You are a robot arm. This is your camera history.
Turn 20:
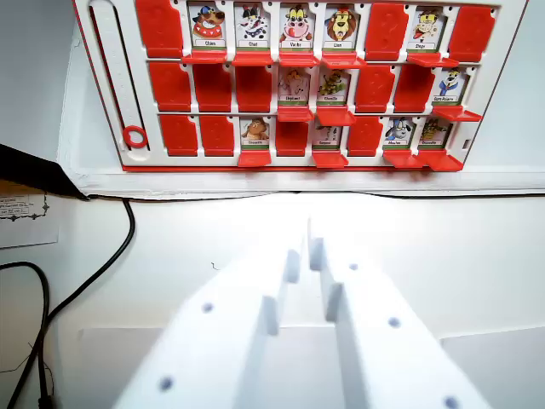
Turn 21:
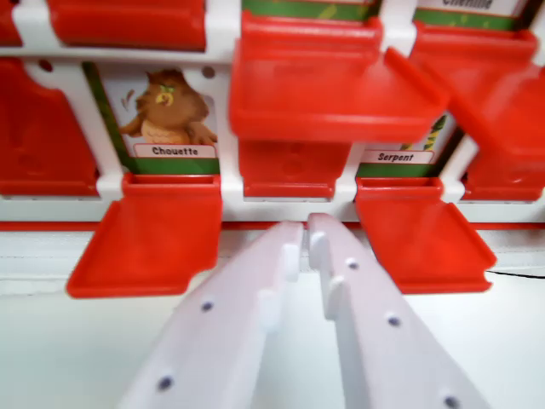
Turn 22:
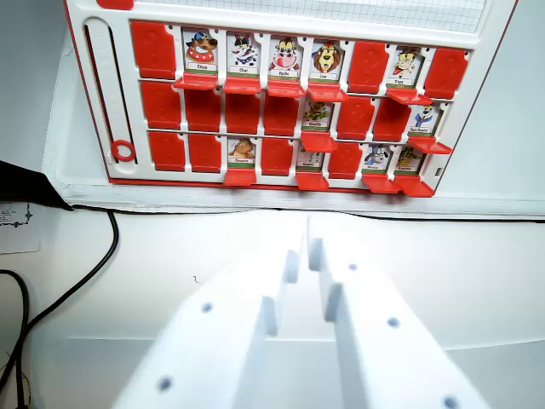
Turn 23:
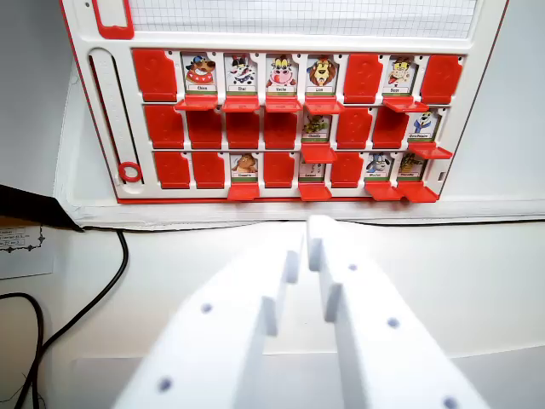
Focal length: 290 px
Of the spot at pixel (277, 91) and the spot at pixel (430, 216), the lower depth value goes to the spot at pixel (277, 91).
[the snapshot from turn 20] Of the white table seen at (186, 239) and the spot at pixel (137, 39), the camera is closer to the spot at pixel (137, 39).
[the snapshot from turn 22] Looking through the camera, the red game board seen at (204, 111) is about 24.2 cm away.
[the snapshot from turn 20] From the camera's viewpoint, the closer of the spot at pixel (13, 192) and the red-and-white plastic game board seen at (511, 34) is the red-and-white plastic game board seen at (511, 34).
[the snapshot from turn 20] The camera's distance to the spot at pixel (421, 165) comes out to 25.5 cm.
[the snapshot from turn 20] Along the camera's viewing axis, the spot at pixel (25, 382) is 24.4 cm out.
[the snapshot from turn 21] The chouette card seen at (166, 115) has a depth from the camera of 7.3 cm.
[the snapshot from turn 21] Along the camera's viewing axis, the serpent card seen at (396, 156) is 8.5 cm out.
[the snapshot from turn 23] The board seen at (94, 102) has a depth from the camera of 23.5 cm.
